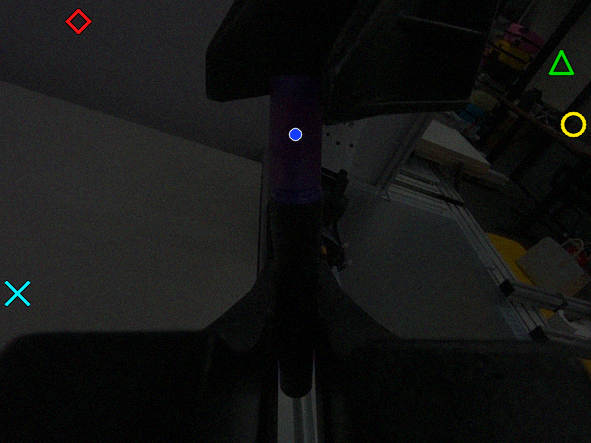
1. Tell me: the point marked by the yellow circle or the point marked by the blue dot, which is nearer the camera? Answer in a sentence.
Of the point marked by the blue dot and the point marked by the yellow circle, the one nearer the lens is the point marked by the blue dot.
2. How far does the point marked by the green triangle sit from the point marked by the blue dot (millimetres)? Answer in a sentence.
The real-world distance between the point marked by the blue dot and the point marked by the green triangle is approximately 5194 millimeters.
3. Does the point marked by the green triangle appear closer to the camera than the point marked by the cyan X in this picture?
No
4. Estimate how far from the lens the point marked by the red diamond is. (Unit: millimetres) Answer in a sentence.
The point marked by the red diamond is at a depth of 633 millimeters.
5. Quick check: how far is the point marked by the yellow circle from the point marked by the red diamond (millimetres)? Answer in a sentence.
The 3D distance between the point marked by the yellow circle and the point marked by the red diamond comes to 4598 millimeters.
